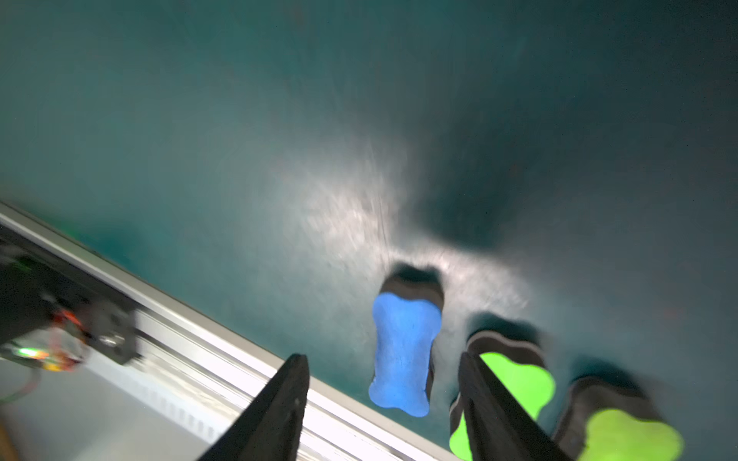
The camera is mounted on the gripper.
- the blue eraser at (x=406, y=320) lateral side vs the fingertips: Right.
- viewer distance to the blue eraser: 5 inches.
